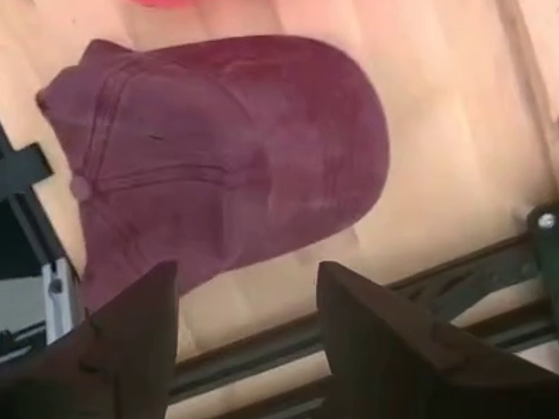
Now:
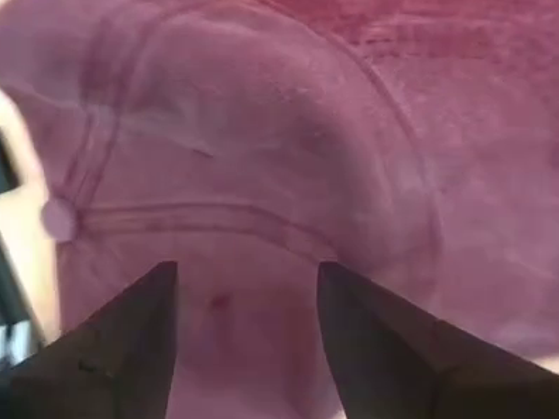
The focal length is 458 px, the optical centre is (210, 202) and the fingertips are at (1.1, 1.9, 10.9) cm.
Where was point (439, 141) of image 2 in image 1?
[260, 116]
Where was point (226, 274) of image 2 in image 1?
[175, 202]
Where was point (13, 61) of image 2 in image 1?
[60, 104]
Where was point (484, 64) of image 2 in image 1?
[278, 80]
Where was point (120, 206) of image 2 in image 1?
[115, 175]
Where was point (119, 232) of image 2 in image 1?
[117, 190]
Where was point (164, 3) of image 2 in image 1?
[129, 70]
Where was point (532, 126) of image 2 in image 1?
[300, 105]
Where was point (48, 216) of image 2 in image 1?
[74, 187]
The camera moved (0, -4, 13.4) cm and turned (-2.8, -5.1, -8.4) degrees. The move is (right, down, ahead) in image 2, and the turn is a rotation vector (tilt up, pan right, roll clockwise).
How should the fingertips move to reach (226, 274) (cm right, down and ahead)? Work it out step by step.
Match in image 1: (175, 202)
Lens distortion: small
Corrected for the turn = (175, 202) rotated by (2.8, 5.1, 8.4) degrees = (218, 178)
Shift in y = 178 − 274 = -96 px
Pixels from centre = 178 − 202 = -24 px
Depth = (focal length × move down − pixels from centre × move ahead) ÷ shift = (458 × (-4) − (-24) × 13.4) ÷ (-96) = (-1832 − (-321.6)) ÷ (-96) = -1510.4 ÷ (-96) = 15.7 cm
Right of the camera = (x − centre x) × depth ÷ focal length = (226 − 210) × 15.7 ÷ 458 = 0.5 cm
Down from the camera = (y − centre y) × depth ÷ focal length = (274 − 202) × 15.7 ÷ 458 = 2.5 cm
From the fingertips = (right, down, depth) − fingertips = (0.5, 2.5, 15.7) − (1.1, 1.9, 10.9) = (-0.6, 0.6, 4.8) cm
Would the fingertips close on that exact spot? no
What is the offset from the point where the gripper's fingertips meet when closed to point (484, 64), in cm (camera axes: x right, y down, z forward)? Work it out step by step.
Match in image 1: (278, 80)
Lens distortion: small
Corrected for the turn = (278, 80) rotated by (2.8, 5.1, 8.4) degrees = (341, 68)
Shift in x = 341 − 484 = -143 px
Pixels from centre = 341 − 210 = 131 px
Depth = (focal length × move right − pixels from centre × move ahead) ÷ shift = (458 × 0 − 131 × 13.4) ÷ (-143) = (0 − 1755.4) ÷ (-143) = -1755.4 ÷ (-143) = 12.3 cm
Right of the camera ≈ 7.5 cm
Down from the camera ≈ -3.8 cm
From the fingertips = (right, down, depth) − fingertips = (7.5, -3.8, 12.3) − (1.1, 1.9, 10.9) = (6.4, -5.7, 1.4) cm
Would the fingertips close on that exact spot? no
